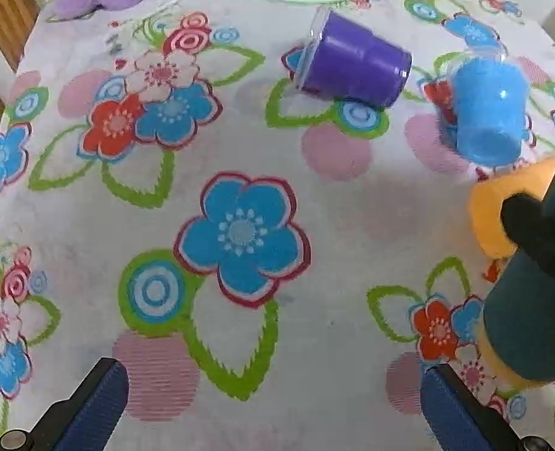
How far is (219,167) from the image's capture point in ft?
0.888

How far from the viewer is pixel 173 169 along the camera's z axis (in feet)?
0.883

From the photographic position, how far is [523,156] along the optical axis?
28.8 centimetres

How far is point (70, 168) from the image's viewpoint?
27.0cm

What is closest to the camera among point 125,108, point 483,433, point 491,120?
point 483,433

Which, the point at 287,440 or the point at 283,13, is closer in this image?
the point at 287,440

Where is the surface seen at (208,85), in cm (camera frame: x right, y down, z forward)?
(-6.0, -12.4, 31.0)

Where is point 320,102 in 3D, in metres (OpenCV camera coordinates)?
(0.036, -0.103, 0.301)

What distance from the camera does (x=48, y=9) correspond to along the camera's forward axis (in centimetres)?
39.3

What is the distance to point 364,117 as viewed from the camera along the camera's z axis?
11.62 inches

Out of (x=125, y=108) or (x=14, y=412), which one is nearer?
(x=14, y=412)

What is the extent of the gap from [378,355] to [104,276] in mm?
185

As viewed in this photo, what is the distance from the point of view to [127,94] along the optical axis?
0.306 meters

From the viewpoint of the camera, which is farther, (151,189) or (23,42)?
(23,42)

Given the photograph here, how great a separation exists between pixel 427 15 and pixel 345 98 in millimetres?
213

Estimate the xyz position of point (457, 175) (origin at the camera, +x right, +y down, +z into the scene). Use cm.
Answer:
(14.4, -4.2, 27.4)

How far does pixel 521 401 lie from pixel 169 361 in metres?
0.238

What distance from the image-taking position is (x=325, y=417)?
19.6 cm

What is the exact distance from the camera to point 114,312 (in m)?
0.221

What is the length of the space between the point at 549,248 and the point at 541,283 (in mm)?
26

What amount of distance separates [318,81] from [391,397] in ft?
0.748

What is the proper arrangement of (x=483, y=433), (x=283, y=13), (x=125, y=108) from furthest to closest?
(x=283, y=13), (x=125, y=108), (x=483, y=433)

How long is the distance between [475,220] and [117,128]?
11.47 inches
